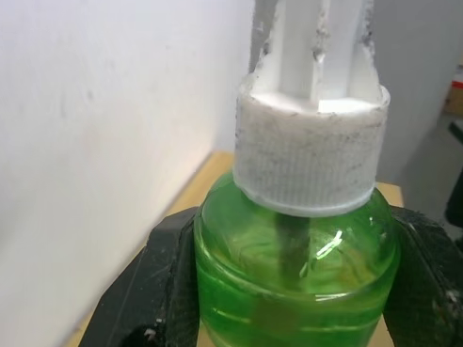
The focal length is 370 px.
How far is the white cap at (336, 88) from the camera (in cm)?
5.7
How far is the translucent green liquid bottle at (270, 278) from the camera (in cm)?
6.9
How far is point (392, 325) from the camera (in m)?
0.077
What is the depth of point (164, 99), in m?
0.376
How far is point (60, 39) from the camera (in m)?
0.231
